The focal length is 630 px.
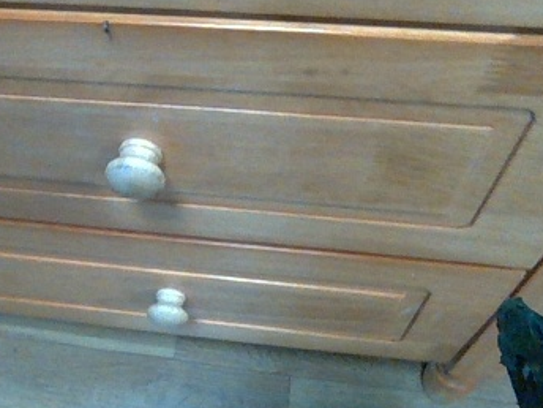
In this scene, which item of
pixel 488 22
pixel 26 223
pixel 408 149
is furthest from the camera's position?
pixel 26 223

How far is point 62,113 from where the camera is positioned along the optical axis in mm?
245

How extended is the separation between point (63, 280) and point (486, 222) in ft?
0.826

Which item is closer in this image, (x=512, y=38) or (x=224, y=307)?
(x=512, y=38)

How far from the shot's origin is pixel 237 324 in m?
0.431

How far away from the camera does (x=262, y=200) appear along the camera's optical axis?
28.9cm

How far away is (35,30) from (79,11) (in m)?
0.019

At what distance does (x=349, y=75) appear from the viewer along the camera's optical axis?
0.217 m

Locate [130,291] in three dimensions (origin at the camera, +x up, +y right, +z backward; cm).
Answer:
(-5.6, -9.1, -39.7)

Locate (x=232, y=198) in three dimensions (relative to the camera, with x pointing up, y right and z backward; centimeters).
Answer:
(0.3, -1.8, -29.0)

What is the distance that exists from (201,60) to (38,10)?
58 mm

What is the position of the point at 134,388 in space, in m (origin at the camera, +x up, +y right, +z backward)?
(-0.160, -0.119, -0.542)

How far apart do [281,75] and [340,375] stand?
39.3cm

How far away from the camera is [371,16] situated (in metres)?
0.197

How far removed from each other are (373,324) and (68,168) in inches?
8.71

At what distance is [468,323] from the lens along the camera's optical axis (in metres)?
0.393

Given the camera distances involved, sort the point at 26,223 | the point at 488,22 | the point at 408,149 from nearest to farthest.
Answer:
1. the point at 488,22
2. the point at 408,149
3. the point at 26,223

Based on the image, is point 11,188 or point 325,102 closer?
point 325,102

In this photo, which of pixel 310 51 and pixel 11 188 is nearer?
pixel 310 51

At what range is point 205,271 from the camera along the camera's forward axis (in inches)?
14.20

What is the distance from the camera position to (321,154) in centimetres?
25.6

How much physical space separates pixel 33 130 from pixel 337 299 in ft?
0.665

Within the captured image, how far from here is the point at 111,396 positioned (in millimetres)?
538
